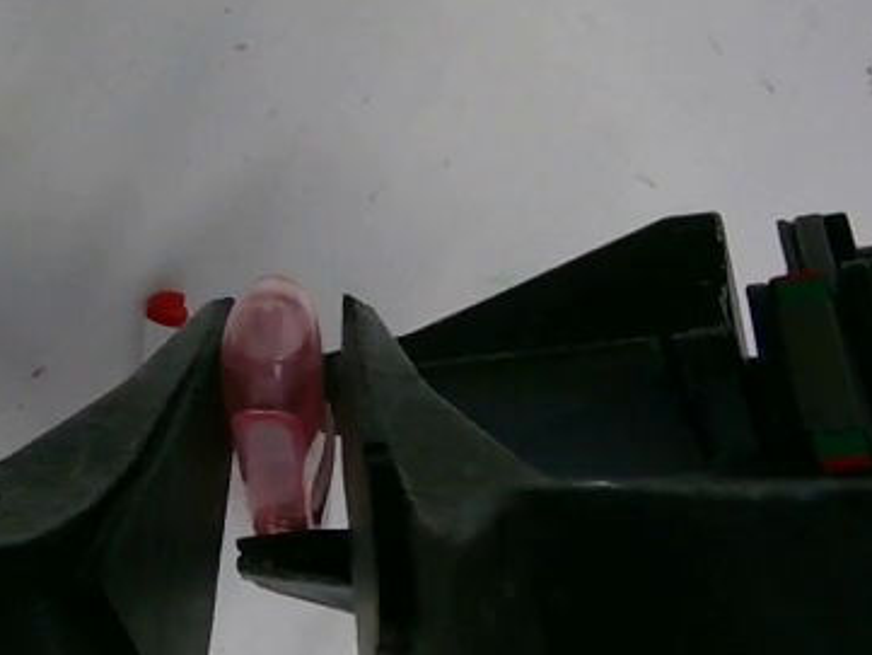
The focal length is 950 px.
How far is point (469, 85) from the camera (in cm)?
33.0
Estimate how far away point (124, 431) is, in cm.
9.3
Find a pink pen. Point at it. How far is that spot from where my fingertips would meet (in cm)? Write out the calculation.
Where the fingertips would meet: pixel (286, 323), depth ≈ 14.9 cm
Pink pen: pixel (271, 354), depth ≈ 11.9 cm
Ahead = object depth - fingertip depth = 11.9 - 14.9 = -3.0 cm
Right of the fingertips ≈ -0.1 cm
Down from the fingertips ≈ 0.0 cm
Total distance = √(ahead² + right² + down²) = √((-3.0)² + (-0.1)² + 0.0²) = 3.0 cm
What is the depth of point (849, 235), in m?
0.143
